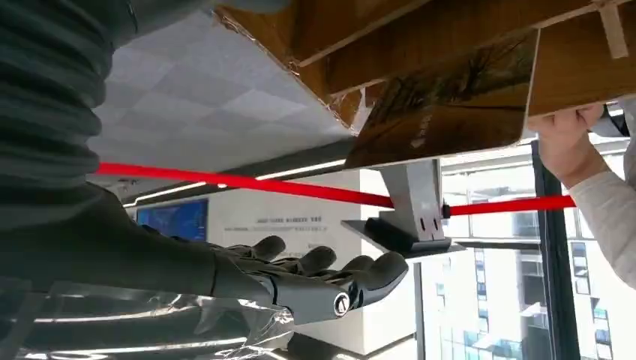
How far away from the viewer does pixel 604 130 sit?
2.756 ft

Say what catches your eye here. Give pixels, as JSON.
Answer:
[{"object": "cardboard box", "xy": [570, 67]}]
